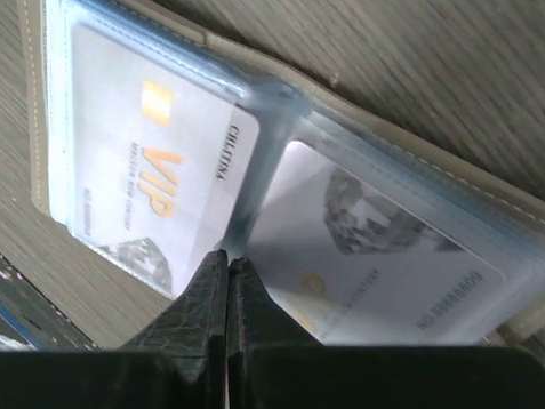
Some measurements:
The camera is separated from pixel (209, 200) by thirteen centimetres.
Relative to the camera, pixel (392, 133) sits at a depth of eleven centimetres.
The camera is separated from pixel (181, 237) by fifteen centimetres.
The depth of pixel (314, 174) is eleven centimetres.
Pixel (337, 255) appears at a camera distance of twelve centimetres.
